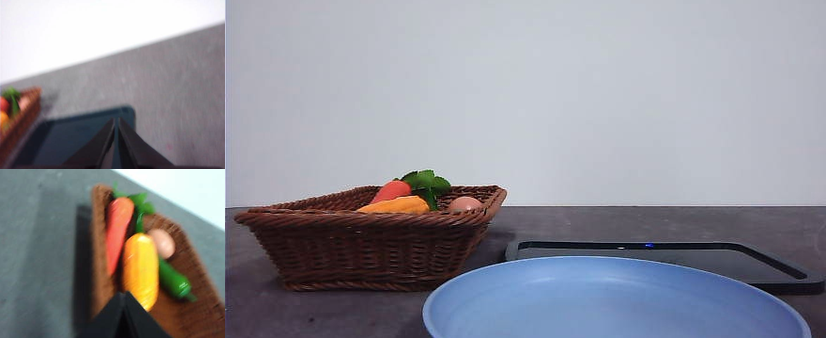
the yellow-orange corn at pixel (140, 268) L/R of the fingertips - Right
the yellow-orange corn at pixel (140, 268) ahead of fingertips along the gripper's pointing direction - 191 mm
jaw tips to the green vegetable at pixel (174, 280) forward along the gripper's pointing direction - 232 mm
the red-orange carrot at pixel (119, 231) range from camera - 386 mm
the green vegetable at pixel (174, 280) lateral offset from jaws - Right: 73 mm
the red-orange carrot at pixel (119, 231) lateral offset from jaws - Left: 7 mm
